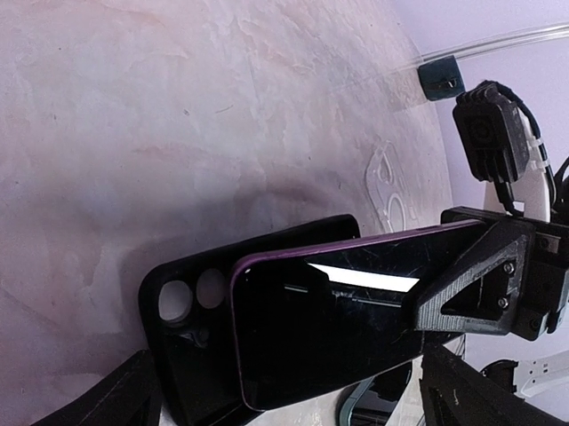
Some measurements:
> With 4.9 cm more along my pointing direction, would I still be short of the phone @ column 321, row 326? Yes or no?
no
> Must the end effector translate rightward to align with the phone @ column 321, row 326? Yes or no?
yes
